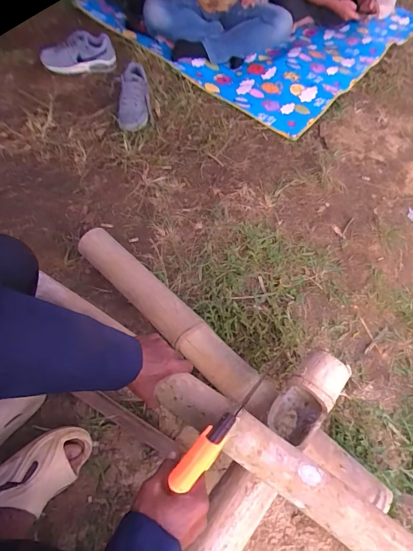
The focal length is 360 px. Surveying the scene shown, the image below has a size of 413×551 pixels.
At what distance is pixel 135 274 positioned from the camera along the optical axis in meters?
0.840

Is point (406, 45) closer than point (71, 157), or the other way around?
point (71, 157)

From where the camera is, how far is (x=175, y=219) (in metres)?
1.096

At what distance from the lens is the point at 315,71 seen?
1.552 metres

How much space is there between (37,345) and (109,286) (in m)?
0.442

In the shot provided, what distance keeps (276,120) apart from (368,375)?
38.58 inches

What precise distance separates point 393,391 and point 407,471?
0.573 ft

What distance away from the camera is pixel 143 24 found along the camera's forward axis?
2012 mm

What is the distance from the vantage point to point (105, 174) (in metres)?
1.167

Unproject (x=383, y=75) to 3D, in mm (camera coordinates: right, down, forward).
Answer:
(770, -868, 1582)

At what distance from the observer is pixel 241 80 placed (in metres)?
1.623

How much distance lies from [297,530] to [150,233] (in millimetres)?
785

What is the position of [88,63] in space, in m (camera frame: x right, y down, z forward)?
(-0.479, -0.857, 1.474)

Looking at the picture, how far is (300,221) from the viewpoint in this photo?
44.95 inches

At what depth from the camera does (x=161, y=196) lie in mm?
1119

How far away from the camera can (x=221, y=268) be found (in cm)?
101.1

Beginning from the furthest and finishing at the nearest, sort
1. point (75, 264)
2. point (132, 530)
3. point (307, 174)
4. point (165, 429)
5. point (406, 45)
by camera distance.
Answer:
point (406, 45) > point (307, 174) > point (75, 264) > point (165, 429) > point (132, 530)

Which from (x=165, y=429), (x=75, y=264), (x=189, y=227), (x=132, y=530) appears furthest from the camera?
(x=189, y=227)

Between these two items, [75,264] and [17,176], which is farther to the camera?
[17,176]

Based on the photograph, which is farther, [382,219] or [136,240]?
[382,219]

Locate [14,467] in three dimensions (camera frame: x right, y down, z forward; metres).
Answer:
(-0.325, 0.325, 0.617)

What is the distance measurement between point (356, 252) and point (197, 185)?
1.760 feet

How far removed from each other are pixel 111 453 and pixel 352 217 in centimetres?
95.2
